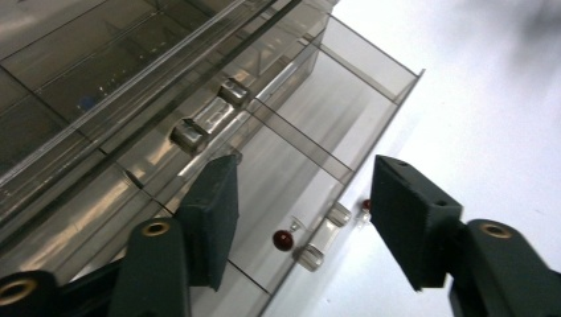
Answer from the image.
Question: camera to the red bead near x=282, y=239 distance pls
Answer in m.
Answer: roughly 0.139m

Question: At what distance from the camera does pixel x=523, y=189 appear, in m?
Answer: roughly 0.221m

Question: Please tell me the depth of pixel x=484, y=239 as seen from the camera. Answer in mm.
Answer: roughly 61mm

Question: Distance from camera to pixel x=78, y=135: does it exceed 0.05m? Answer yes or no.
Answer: yes

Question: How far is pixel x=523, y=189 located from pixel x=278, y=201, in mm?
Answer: roughly 192mm

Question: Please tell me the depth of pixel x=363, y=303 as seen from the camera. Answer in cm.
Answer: roughly 17.3cm

